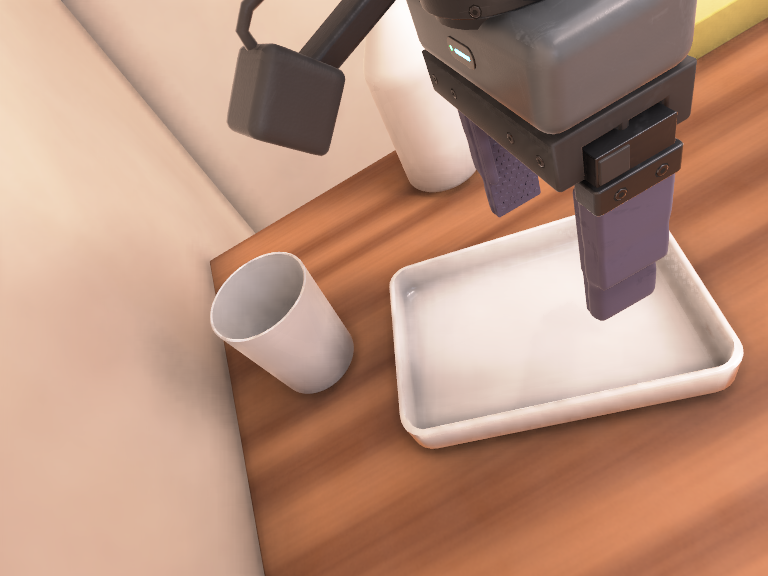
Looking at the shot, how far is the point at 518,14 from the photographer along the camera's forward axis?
0.428 ft

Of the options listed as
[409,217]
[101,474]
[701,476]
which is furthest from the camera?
[409,217]

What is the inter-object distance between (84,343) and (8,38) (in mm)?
271

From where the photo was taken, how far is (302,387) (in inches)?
13.32

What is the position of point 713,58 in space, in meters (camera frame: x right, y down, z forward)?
(0.276, -0.193, 0.402)

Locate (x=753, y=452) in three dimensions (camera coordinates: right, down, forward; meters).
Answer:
(0.178, 0.079, 0.231)

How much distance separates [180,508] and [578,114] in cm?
25.5

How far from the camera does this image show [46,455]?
0.19 m

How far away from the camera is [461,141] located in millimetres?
395

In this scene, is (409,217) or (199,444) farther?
(409,217)

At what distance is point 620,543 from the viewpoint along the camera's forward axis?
229 mm

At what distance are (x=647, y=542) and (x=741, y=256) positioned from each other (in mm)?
180

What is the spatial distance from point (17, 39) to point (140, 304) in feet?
0.79

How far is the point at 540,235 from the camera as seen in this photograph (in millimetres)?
331

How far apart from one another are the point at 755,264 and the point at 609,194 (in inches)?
7.96

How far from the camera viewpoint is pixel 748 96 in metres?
0.36

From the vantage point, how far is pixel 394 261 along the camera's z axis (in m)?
0.40

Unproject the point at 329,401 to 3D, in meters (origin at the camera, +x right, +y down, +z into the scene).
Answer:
(-0.039, 0.080, 0.339)

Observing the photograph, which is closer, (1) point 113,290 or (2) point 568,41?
(2) point 568,41

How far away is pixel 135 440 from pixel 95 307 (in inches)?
3.26

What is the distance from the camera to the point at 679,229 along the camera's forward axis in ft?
1.04

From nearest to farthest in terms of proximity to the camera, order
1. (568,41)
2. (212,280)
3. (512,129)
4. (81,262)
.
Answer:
(568,41) → (512,129) → (81,262) → (212,280)

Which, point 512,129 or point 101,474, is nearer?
point 512,129
